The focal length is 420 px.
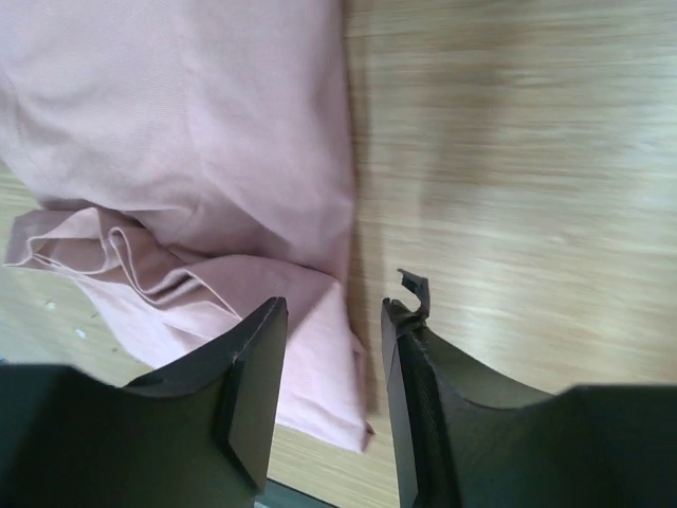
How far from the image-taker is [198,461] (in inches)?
2.49

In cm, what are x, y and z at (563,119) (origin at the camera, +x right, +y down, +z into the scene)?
(6.8, -4.1, 12.4)

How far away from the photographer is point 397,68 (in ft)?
0.440

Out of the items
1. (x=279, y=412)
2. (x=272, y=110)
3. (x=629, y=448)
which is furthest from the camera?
(x=279, y=412)

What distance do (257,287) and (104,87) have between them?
0.112m

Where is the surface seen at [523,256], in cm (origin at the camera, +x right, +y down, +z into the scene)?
(7.2, 0.1, 16.2)

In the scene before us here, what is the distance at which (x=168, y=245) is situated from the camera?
0.223m

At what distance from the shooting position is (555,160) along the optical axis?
0.437ft

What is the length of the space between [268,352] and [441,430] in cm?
6.0

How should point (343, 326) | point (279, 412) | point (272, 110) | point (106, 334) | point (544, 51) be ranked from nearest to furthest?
point (544, 51) → point (272, 110) → point (343, 326) → point (279, 412) → point (106, 334)

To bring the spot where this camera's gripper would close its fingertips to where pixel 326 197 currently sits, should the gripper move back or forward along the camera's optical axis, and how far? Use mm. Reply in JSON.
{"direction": "forward", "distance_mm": 23}

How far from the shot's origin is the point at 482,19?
116 mm

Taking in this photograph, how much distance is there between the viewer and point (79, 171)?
21.5 centimetres

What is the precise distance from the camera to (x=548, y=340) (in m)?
0.185

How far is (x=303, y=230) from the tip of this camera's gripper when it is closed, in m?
0.048

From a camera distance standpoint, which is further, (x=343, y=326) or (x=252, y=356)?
(x=343, y=326)

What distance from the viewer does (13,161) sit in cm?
23.1

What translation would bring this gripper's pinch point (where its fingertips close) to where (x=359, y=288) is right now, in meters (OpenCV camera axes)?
(0.013, 0.000, 0.063)

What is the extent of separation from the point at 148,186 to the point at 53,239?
79 millimetres

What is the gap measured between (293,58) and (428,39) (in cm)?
4.5

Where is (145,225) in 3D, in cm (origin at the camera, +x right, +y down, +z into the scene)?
(-10.3, -1.5, 21.8)

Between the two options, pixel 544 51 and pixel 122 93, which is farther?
pixel 122 93

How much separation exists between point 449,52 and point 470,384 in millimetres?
100

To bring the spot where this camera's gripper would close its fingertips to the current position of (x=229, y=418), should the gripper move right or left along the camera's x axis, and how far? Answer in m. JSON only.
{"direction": "left", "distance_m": 0.017}

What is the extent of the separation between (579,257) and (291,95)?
121 millimetres

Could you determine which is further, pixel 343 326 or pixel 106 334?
pixel 106 334

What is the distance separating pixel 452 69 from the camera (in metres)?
0.128
